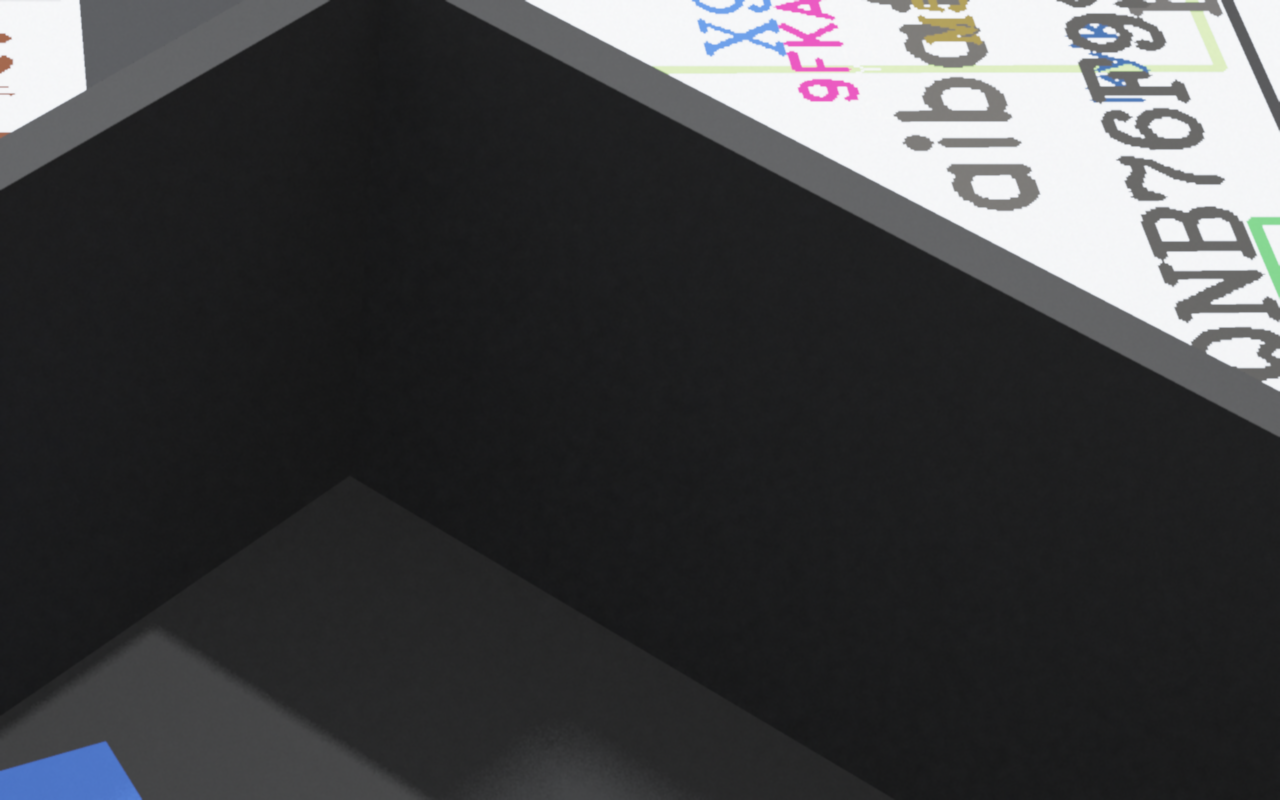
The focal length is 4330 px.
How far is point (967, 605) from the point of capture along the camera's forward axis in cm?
74.9

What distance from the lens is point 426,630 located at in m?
0.808

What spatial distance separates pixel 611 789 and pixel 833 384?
0.292 feet

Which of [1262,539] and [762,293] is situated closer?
[1262,539]

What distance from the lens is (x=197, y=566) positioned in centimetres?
81.1

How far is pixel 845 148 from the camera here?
95.1 cm

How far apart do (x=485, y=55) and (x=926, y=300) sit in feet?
0.316

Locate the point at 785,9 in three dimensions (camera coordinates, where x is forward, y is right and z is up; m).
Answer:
(0.993, 0.033, 0.090)

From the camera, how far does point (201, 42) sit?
2.447 ft

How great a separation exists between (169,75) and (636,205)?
8.5cm

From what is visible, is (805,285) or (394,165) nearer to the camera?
(805,285)

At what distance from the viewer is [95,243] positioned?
2.413ft

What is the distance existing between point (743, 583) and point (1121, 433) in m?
0.100

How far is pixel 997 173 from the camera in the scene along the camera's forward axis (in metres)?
0.949

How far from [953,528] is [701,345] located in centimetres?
5.7

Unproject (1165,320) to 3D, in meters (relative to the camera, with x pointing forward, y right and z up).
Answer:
(0.912, 0.111, 0.017)

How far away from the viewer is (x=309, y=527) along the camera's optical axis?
828 millimetres

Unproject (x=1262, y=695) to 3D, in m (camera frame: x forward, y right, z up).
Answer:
(0.715, 0.103, -0.049)

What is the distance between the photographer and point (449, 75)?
772 mm

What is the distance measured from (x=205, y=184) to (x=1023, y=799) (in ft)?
0.590

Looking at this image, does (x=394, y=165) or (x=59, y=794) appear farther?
(x=394, y=165)
